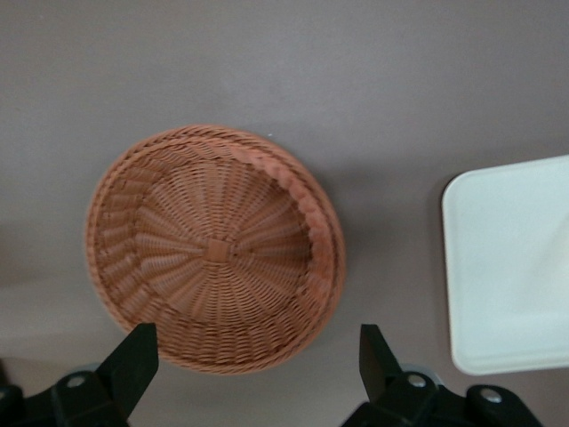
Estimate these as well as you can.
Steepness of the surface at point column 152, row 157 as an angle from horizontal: 61 degrees
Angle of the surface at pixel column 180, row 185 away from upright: 87 degrees
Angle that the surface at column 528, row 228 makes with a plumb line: 90 degrees
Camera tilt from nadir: 15 degrees
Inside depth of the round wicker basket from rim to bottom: 45 millimeters
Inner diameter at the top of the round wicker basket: 273 millimeters
